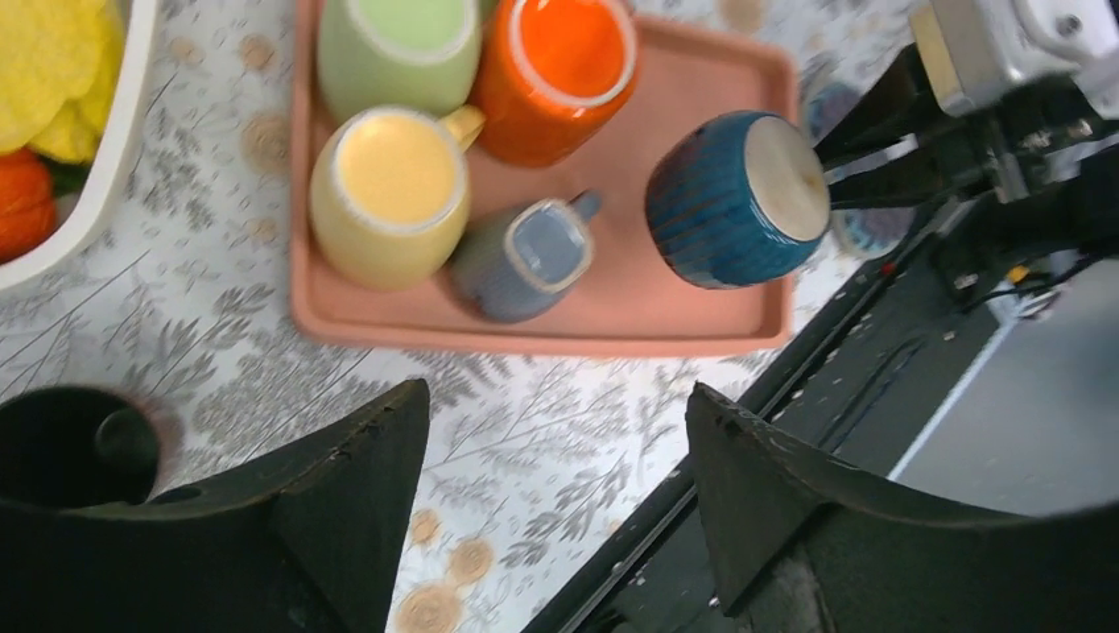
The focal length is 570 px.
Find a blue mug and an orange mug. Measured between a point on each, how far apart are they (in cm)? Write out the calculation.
Blue mug: pixel (735, 191), depth: about 25.2 cm
Orange mug: pixel (557, 73), depth: about 29.1 cm
Difference across the image: about 10.6 cm
Depth difference = 29.1 - 25.2 = 3.9 cm
Straight-line distance = sqrt(difference across the image^2 + depth difference^2) = sqrt(10.6^2 + 3.9^2) = 11.3 cm
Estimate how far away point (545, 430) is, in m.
0.387
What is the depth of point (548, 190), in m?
0.378
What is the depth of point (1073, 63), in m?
0.177
